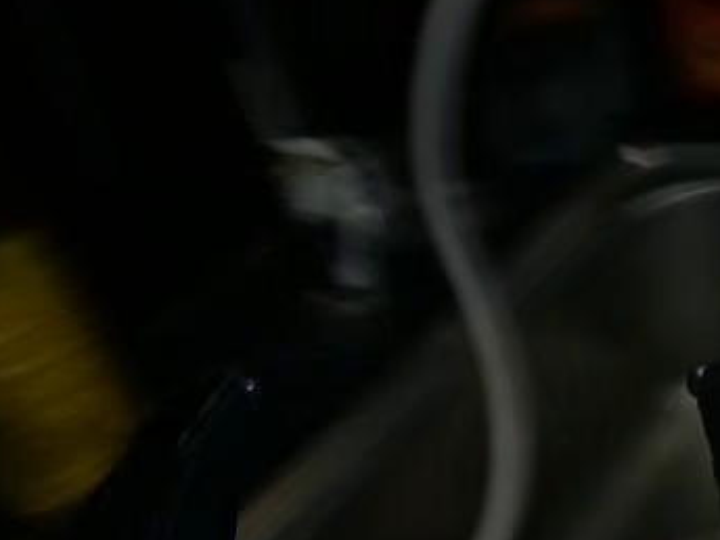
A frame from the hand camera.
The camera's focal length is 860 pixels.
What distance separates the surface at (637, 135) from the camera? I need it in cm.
Around 65.2 cm.
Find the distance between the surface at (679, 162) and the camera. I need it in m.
Around 0.632 m.
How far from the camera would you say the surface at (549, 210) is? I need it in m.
Around 0.599 m.
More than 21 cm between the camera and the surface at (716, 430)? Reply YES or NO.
NO.
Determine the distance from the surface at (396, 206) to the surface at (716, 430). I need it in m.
Around 0.379 m.
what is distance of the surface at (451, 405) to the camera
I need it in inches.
Around 20.0 in.
